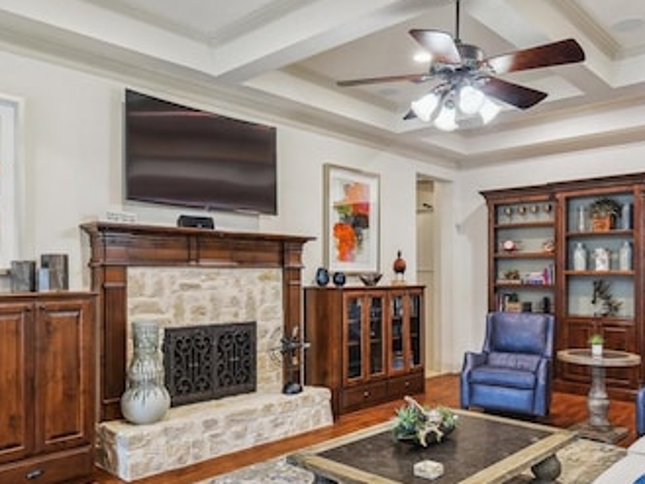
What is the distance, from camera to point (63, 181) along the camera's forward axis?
13.7ft

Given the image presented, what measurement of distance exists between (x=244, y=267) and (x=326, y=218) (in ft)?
4.09

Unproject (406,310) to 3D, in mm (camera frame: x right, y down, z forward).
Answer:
(884, 718, 6097)

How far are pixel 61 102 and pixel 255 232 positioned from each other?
5.73 ft

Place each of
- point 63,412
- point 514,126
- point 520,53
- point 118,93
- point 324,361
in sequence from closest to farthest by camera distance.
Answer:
point 520,53
point 63,412
point 118,93
point 324,361
point 514,126

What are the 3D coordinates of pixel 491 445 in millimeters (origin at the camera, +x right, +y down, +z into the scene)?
(886, 1069, 3020)

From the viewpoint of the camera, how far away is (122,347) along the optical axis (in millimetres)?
4189

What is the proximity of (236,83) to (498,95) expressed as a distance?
224cm

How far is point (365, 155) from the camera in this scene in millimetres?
6385

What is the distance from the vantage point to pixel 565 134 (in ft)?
20.2

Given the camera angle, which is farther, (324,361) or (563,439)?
(324,361)

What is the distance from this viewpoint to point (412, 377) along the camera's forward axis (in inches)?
242

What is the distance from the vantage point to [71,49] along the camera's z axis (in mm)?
4216

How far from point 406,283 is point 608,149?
2.62 metres

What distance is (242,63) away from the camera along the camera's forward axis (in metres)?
4.45

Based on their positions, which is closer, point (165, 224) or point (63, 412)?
point (63, 412)

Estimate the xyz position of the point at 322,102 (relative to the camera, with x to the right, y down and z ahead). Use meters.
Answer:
(0.01, -1.26, 5.51)

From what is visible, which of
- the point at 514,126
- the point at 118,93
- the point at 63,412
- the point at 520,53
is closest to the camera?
the point at 520,53

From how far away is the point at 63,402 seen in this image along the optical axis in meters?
3.62

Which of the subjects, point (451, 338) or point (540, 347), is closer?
point (540, 347)

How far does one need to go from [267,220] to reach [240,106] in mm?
1006

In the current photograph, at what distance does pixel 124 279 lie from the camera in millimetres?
4227

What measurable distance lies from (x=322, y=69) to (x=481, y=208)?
317cm
